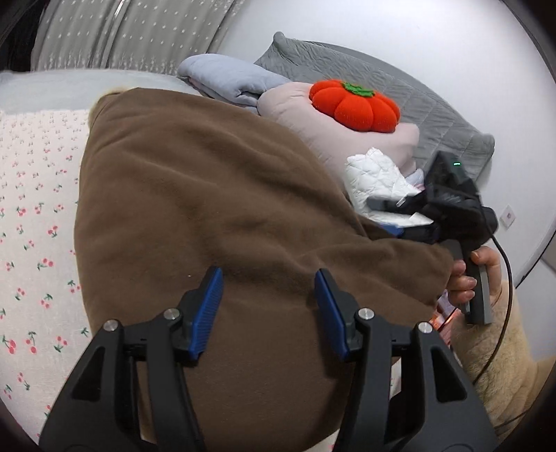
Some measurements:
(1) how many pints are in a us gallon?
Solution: eight pints
(2) Compute the norm of the vector from the large brown garment at pixel x=209, y=195 to the pink pillow at pixel x=295, y=108. (in mm)
Solution: approx. 586 mm
(3) depth of the folded pale blue blanket at pixel x=229, y=77
(in mm)
Solution: approx. 684 mm
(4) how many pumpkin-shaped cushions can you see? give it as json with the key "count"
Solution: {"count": 1}
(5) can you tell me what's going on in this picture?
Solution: a large piece of brown fabric is spread over a bed with a floral sheet, with a gripper in front of it and a person's hand working another gripper on the right.
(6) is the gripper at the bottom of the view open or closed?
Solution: it's open.
